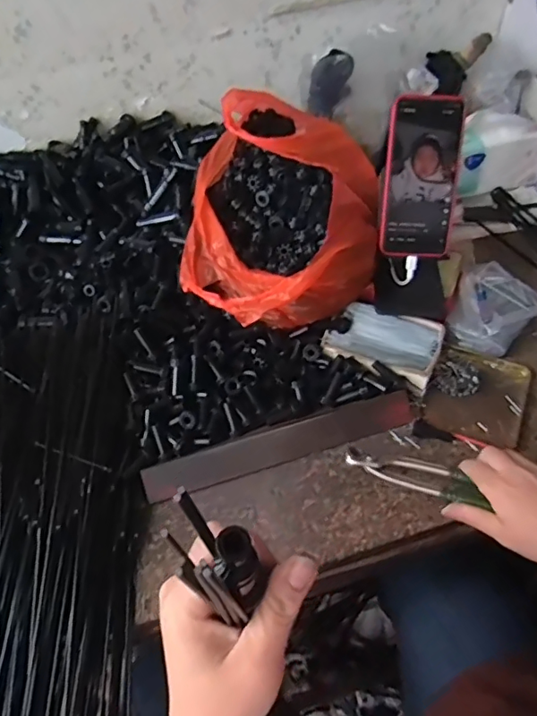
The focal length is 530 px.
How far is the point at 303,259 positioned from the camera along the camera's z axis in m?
0.60

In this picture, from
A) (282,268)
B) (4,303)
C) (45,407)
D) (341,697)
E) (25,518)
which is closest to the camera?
(25,518)

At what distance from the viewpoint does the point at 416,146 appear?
563 millimetres

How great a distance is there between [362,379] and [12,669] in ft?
1.35

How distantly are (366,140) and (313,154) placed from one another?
0.552 feet

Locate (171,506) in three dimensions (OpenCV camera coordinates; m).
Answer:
(-0.096, 0.147, 0.526)

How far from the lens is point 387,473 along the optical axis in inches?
19.85

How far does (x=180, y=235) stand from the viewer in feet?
2.16

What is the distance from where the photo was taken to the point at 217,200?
0.65m

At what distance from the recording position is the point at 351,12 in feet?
2.54

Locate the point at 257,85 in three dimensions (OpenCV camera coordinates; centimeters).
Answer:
(-1.7, -41.8, 81.2)

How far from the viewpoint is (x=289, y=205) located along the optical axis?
0.63 metres

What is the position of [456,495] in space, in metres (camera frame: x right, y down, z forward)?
(0.172, 0.125, 0.483)

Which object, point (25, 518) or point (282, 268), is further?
point (282, 268)

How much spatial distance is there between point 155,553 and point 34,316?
1.080 feet

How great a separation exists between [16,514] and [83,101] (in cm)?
59.3

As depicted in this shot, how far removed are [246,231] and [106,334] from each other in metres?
0.20

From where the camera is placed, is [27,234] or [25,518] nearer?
[25,518]

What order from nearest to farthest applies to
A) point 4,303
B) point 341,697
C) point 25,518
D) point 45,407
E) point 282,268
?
point 25,518 → point 45,407 → point 282,268 → point 4,303 → point 341,697

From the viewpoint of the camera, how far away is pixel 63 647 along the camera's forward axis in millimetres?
424

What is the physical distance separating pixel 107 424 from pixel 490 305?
46.7 centimetres

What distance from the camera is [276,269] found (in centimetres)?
60.5

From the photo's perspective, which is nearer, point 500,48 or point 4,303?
point 4,303
